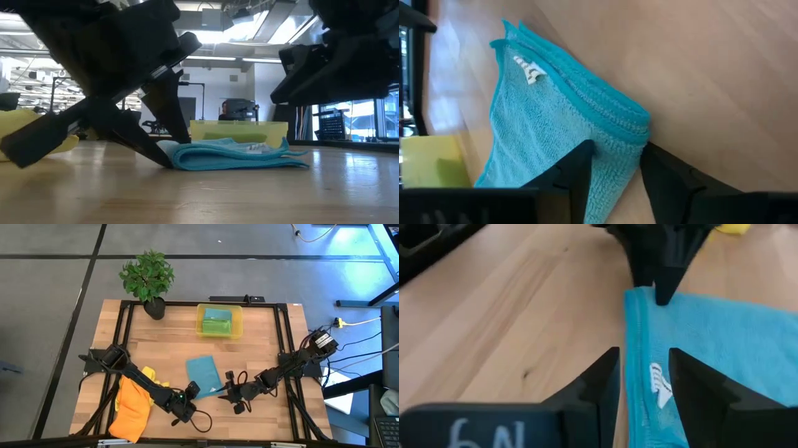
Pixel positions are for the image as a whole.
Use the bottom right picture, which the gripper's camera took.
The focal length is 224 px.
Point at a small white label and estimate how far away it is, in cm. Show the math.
Position in the image: (659, 382)
Edge pixels: (650, 364), (667, 402)
Size in the image = sqrt((667 - 650)**2 + (402 - 364)**2) = 42 px
Actual size ~ 3.0 cm
Depth = focal length * actual size / size in the image = 224 * 3.0 / 42 = 16.0 cm
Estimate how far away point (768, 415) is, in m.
0.037
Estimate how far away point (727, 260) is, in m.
0.310
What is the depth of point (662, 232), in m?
0.175
